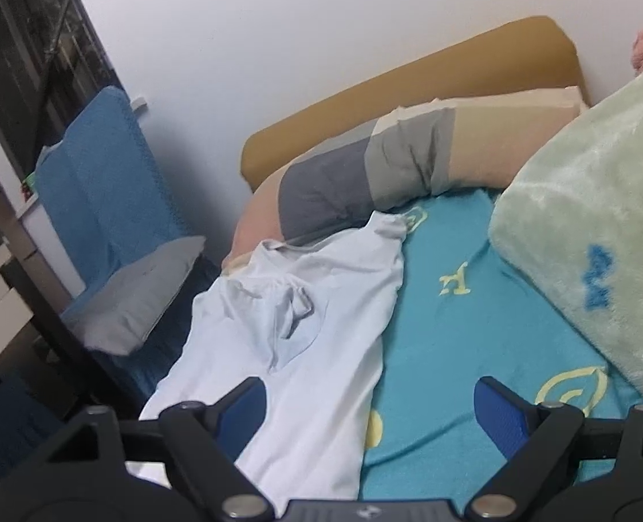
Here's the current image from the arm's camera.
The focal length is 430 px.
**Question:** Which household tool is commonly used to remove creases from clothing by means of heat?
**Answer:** A clothes iron

**Question:** Could you estimate how far the long bolster at 393,169 is from the camera? Give it in cm. Answer in a sentence.
**Answer:** I'd say 62.9 cm.

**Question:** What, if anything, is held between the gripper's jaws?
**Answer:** The gripper is not holding anything, as its jaws are open and apart.

**Question:** For point 141,116 and the padded mustard headboard at 421,77, how much farther from the camera is the first? Give it in cm. Answer in a sentence.
**Answer:** Depth difference is 40.6 cm.

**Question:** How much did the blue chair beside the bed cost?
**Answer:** The photo does not show the price of the chair, so I cannot tell.

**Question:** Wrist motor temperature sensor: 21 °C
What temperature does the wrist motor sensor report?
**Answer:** The wrist motor sensor reports 21 °C.

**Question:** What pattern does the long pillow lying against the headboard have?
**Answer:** Multicoloured checks or colour blocks

